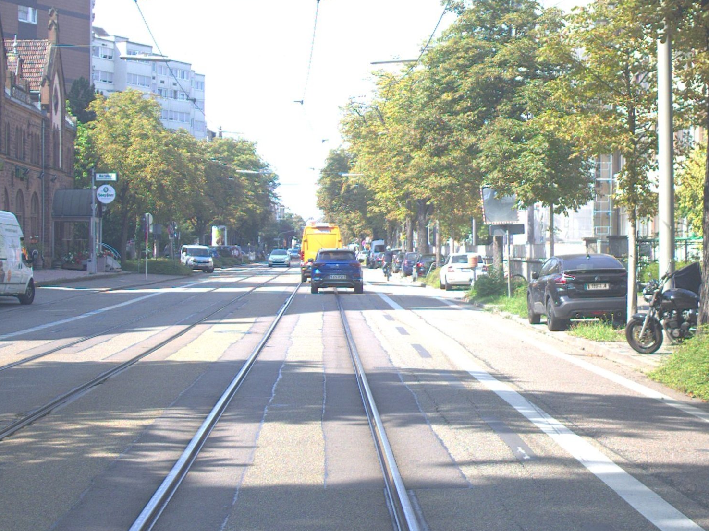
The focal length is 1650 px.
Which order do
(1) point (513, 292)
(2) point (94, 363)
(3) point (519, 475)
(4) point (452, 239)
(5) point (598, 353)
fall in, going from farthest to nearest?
(4) point (452, 239) → (1) point (513, 292) → (5) point (598, 353) → (2) point (94, 363) → (3) point (519, 475)

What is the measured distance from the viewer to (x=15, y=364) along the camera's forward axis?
20423mm

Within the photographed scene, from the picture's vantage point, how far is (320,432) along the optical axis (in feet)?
43.5

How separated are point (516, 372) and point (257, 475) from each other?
9.83 metres

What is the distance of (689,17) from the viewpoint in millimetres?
24433

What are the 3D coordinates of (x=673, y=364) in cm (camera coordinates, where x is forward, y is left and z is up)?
(2093, -405, -125)

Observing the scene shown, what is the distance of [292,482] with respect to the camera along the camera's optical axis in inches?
415

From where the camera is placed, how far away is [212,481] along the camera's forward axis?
10.5 metres

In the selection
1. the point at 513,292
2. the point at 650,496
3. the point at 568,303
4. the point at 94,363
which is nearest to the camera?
the point at 650,496

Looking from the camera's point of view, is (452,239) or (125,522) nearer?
(125,522)

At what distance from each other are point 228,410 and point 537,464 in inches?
177

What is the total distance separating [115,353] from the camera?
2274 centimetres

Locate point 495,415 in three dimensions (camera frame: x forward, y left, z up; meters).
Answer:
(14.75, -1.26, -1.33)

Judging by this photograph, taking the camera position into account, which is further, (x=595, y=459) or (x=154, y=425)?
(x=154, y=425)

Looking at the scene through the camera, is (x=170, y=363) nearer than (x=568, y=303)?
Yes

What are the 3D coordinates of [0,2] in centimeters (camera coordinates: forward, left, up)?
(6974, 1504, 1112)

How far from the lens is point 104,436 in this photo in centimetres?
1274

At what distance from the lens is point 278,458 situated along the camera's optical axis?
11.7 m

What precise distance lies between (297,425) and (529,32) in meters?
38.5

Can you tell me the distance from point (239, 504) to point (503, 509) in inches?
61.0

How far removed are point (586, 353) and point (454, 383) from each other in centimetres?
718

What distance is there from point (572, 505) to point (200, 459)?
3.22 m

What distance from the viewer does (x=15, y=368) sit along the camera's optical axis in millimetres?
19971
